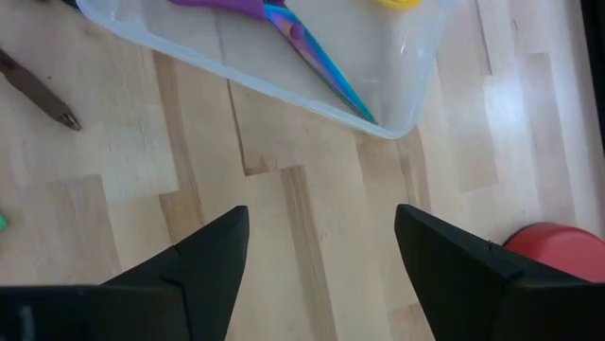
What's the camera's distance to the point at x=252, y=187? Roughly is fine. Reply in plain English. Depth: 217mm.
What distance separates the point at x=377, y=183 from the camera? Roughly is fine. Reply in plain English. That's 242mm.
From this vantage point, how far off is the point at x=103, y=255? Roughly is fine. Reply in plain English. I'd say 193mm.
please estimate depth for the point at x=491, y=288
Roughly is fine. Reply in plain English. Maybe 63mm.
